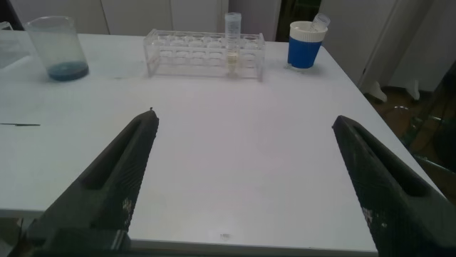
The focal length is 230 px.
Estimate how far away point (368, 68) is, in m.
1.502
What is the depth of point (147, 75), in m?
0.487
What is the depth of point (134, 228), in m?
0.233
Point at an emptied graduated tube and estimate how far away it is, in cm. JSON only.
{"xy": [233, 17], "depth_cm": 42.4}
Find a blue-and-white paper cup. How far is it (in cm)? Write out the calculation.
Location: (306, 39)
Edge pixels: (306, 68), (309, 21)
Size in the image = √((309 − 306)² + (68 − 21)²) = 47 px
Actual size ≈ 9.9 cm
Depth = focal length × actual size ÷ size in the image = 230 × 9.9 ÷ 47 = 48.4 cm
